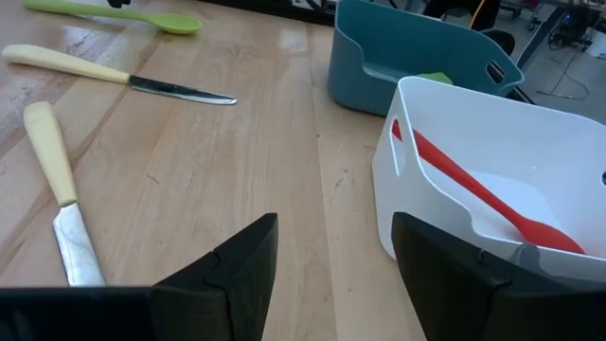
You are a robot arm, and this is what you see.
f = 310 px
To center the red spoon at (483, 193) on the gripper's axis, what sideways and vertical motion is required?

Right by 143 millimeters, then down by 54 millimeters.

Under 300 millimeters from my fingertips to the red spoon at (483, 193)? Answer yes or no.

Yes.

